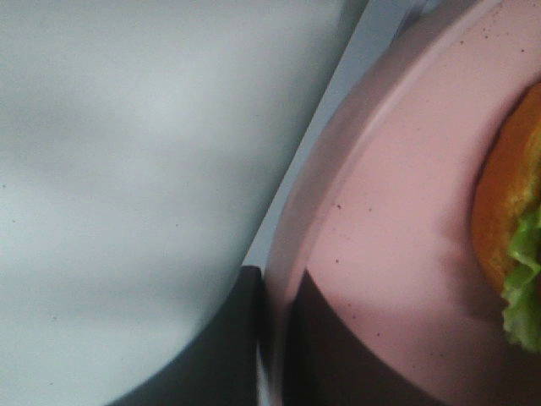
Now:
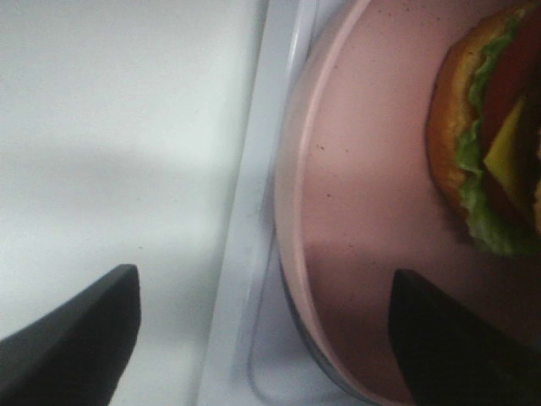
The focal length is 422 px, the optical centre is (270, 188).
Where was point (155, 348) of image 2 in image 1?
[167, 314]
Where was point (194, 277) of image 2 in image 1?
[216, 259]
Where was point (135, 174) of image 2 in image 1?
[193, 159]
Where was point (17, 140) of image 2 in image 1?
[103, 108]
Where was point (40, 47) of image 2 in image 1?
[144, 29]
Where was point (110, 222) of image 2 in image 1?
[161, 196]
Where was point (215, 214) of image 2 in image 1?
[248, 207]
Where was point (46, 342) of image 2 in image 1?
on the gripper
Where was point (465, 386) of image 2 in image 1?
on the gripper
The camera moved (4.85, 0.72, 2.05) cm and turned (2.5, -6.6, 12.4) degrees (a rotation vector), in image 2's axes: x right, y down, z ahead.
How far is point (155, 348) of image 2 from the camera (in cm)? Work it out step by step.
Same point in image 1: (167, 314)
Lens distortion: small
Without the rotation = (167, 314) rotated by (-2.5, 6.6, -12.4) degrees = (247, 346)
Disparity in x = 247 - 155 = 92 px
Pixels from centre = 247 - 270 = -23 px
Depth = (focal length * move right - pixels from centre * move ahead) / disparity = (422 * 4.85 - (-23) * 2.05) / 92 = (2046.7 - (-47.15)) / 92 = 2093.85 / 92 = 22.8 cm
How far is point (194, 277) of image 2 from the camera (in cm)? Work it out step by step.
Same point in image 1: (216, 259)
Lens distortion: small
Without the rotation = (216, 259) rotated by (-2.5, 6.6, -12.4) degrees = (283, 282)
Disparity in x = 283 - 194 = 89 px
Pixels from centre = 283 - 270 = 13 px
Depth = (focal length * move right - pixels from centre * move ahead) / disparity = (422 * 4.85 - 13 * 2.05) / 89 = (2046.7 - 26.65) / 89 = 2020.05 / 89 = 22.7 cm
